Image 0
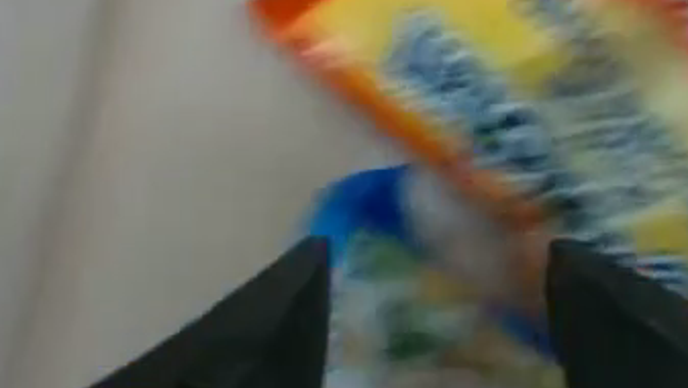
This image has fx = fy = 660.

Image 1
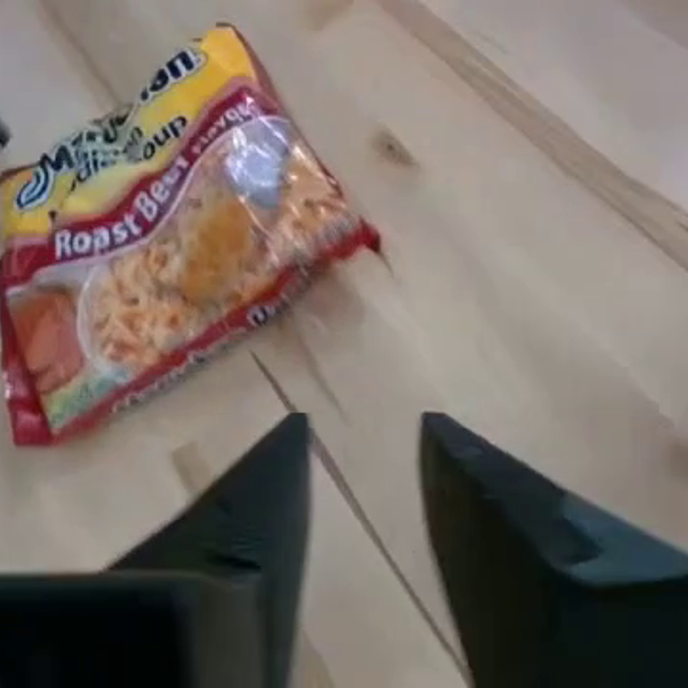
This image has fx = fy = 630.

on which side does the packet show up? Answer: left
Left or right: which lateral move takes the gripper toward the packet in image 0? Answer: right
